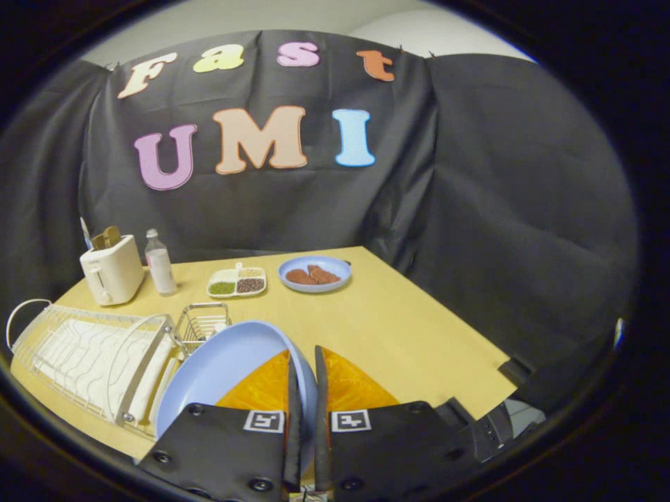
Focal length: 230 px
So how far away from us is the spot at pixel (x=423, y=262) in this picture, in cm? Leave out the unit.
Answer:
113.9
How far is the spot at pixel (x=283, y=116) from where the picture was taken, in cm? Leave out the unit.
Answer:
79.2
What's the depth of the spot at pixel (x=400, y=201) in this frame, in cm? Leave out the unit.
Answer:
105.5
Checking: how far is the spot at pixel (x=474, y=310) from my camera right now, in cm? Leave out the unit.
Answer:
90.4
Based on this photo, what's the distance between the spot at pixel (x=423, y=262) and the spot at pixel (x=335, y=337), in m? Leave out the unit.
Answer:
0.853
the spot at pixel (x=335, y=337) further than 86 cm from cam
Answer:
No.
